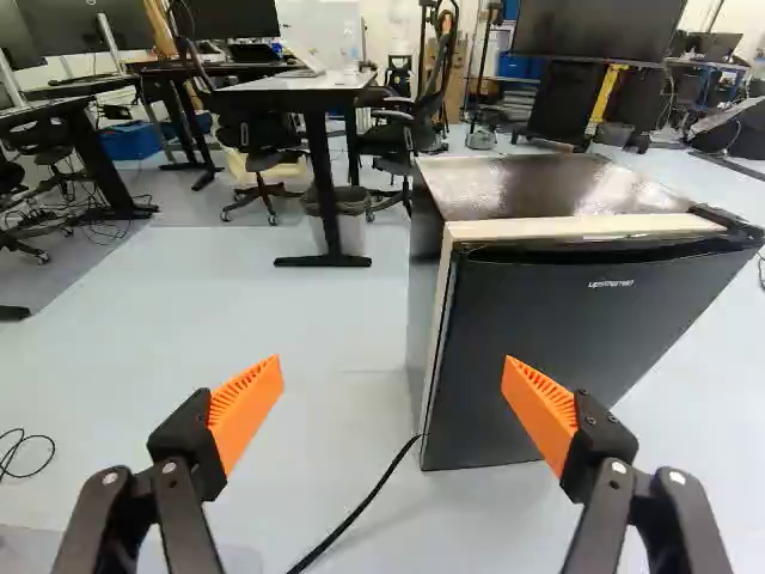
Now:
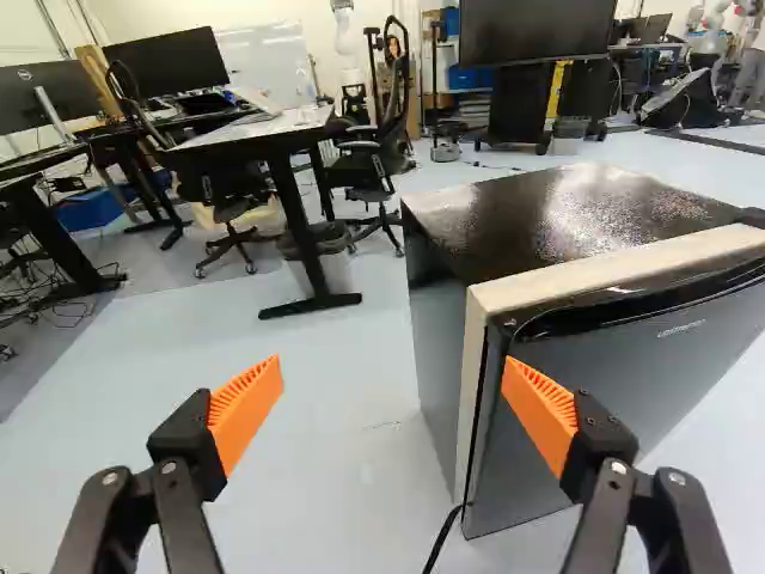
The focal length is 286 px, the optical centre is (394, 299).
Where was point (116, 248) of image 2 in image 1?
[151, 181]
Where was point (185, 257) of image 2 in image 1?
[214, 200]
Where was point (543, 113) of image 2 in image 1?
[587, 115]
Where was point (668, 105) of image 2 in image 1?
[718, 129]
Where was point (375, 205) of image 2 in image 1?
[400, 178]
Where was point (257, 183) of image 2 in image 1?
[291, 138]
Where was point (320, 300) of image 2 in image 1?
[333, 258]
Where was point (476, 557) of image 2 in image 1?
[429, 488]
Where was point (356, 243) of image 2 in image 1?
[375, 212]
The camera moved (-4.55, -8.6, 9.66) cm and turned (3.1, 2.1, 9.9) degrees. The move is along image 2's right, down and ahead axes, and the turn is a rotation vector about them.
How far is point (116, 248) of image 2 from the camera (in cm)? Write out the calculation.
Same point in image 1: (151, 181)
Lens distortion: small
Corrected for the turn = (151, 181) rotated by (-3.1, -2.1, -9.9) degrees = (121, 240)
Disparity in y = 240 - 248 = -8 px, too small to triangulate
Depth ~ 265.1 cm
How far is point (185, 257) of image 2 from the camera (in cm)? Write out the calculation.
Same point in image 1: (214, 200)
Lens distortion: small
Corrected for the turn = (214, 200) rotated by (-3.1, -2.1, -9.9) degrees = (188, 248)
Disparity in y = 248 - 257 = -9 px, too small to triangulate
Depth ~ 228.1 cm
